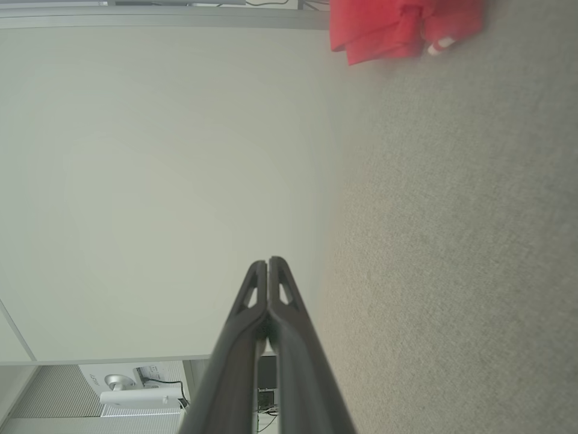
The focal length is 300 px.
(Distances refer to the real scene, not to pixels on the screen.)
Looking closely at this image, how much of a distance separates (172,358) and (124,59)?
886 mm

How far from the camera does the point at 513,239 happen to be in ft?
0.481

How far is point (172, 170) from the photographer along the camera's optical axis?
2.329 feet

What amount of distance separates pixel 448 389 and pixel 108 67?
0.759 meters

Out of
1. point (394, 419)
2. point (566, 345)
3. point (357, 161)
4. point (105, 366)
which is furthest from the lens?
point (105, 366)

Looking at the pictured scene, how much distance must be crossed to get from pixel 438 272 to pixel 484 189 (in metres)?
0.059

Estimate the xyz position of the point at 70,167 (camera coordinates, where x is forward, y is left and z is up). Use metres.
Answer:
(0.672, 0.518, 0.119)

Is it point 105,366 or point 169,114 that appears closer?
point 169,114

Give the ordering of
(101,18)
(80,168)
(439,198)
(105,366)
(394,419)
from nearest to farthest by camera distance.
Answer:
(439,198) → (394,419) → (101,18) → (80,168) → (105,366)

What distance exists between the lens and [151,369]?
1.140 metres

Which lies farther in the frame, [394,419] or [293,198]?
[293,198]

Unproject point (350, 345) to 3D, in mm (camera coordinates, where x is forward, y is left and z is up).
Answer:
(342, -71, -150)

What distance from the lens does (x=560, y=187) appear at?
0.127 m

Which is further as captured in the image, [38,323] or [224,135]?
[38,323]

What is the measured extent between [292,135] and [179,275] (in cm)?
49.7

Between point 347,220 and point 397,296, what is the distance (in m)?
0.136

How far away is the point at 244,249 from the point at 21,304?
694mm

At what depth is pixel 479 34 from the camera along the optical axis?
170mm

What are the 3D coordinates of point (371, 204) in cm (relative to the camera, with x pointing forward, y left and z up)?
(29.5, -7.9, 1.2)

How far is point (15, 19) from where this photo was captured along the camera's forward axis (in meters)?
0.539

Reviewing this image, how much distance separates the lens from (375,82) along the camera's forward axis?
0.300m

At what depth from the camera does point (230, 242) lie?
808 mm

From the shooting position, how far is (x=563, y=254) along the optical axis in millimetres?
125
